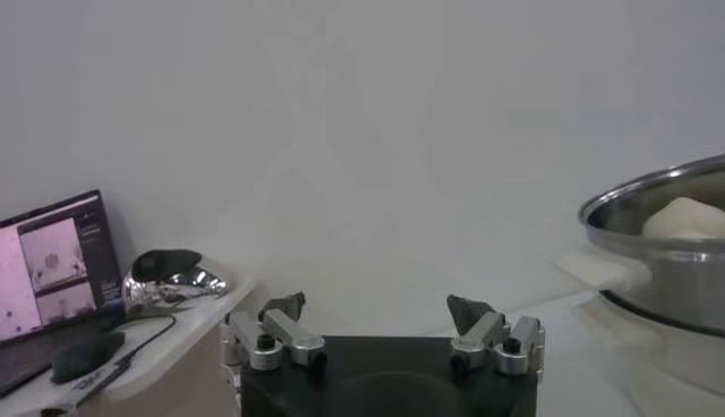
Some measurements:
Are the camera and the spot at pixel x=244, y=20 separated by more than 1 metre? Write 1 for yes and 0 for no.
0
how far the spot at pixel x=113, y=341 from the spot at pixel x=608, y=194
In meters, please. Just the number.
0.696
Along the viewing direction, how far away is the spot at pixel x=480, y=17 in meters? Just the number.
0.626
